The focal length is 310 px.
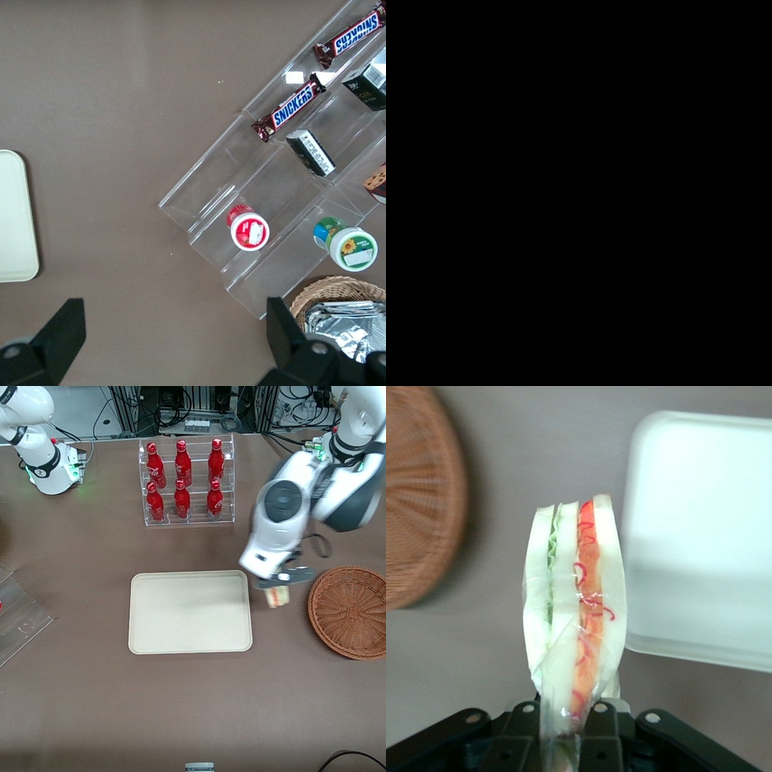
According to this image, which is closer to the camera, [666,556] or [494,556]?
[666,556]

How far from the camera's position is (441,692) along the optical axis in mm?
457

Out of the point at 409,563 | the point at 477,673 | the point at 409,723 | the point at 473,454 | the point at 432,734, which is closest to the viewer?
the point at 432,734

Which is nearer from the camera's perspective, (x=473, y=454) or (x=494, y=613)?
(x=473, y=454)

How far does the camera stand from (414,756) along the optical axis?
9.2 cm

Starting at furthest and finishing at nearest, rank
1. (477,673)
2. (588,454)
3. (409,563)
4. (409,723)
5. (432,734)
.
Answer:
(409,723)
(477,673)
(409,563)
(588,454)
(432,734)

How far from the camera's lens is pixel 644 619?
0.371 m

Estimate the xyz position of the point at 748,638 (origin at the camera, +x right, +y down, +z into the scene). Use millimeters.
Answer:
(198, 69, 352)

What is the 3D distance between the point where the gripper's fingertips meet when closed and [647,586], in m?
0.219

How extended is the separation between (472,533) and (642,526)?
0.668 ft

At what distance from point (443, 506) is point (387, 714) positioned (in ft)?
1.114

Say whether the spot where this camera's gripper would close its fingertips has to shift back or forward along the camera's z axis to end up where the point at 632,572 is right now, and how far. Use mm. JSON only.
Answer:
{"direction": "forward", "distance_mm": 197}

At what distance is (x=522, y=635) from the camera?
41.0cm

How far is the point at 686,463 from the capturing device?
0.321 meters

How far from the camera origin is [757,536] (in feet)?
1.063

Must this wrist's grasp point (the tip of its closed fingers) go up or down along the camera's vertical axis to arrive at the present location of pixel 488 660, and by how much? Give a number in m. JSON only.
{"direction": "down", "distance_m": 0.056}

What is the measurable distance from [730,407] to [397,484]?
0.373 meters

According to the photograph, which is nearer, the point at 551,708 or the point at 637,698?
the point at 551,708

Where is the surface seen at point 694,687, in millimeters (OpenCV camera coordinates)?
(147, 136, 382)

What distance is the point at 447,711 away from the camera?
1.522 feet

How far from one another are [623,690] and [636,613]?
110 millimetres

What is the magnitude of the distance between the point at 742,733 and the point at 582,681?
370mm

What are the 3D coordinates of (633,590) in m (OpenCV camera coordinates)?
(0.064, 0.013, 0.365)

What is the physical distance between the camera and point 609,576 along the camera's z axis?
155mm

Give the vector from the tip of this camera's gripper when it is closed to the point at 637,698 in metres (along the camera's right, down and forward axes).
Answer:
(0.079, 0.102, 0.238)

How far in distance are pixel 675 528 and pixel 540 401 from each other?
0.655ft

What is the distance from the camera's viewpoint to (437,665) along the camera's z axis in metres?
0.446
